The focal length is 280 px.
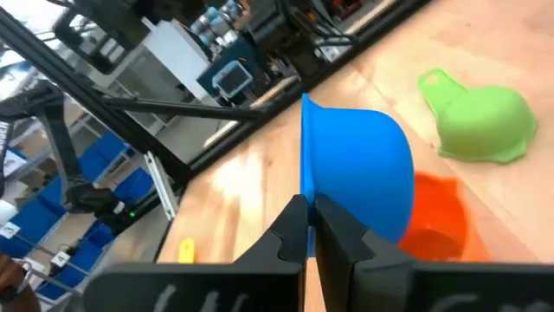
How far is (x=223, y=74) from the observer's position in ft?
7.691

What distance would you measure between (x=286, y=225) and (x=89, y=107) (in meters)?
0.576

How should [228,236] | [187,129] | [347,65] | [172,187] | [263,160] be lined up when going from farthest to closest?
[187,129], [172,187], [347,65], [263,160], [228,236]

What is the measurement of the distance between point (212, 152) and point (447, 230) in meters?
0.481

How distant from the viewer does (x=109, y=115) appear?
0.530 metres

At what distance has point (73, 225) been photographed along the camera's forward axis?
2823 mm

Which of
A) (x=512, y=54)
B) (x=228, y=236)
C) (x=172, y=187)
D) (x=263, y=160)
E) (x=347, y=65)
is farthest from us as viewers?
(x=172, y=187)

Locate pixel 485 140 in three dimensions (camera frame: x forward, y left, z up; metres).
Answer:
(0.190, -0.142, 0.011)

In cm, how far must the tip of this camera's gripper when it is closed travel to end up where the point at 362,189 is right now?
2.4

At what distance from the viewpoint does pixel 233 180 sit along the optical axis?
46.4 centimetres

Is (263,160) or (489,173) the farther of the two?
(263,160)

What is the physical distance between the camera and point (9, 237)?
2.300 metres

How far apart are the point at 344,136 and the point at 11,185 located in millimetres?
3791

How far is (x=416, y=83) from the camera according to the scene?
1.020 feet

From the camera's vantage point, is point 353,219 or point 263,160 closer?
point 353,219

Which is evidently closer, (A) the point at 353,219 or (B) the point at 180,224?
(A) the point at 353,219

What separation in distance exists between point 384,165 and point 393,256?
0.062 metres

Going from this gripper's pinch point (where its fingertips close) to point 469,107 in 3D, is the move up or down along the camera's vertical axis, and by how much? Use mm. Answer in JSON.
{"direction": "up", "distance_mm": 54}

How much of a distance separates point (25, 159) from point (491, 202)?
3460 mm

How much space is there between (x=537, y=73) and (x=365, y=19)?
15.07 inches

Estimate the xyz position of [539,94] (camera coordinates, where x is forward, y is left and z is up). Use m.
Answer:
(0.202, -0.190, 0.045)

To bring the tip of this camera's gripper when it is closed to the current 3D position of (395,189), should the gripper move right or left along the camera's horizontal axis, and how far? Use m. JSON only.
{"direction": "right", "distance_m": 0.038}

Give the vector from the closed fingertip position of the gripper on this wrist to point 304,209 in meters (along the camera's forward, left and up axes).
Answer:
(-0.019, 0.002, 0.002)

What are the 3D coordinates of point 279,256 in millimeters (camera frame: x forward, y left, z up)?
(61, 0, -22)

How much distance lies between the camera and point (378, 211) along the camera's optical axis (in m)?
0.114

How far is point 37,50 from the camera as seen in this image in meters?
0.470

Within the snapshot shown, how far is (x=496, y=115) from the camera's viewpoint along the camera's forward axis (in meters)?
0.185
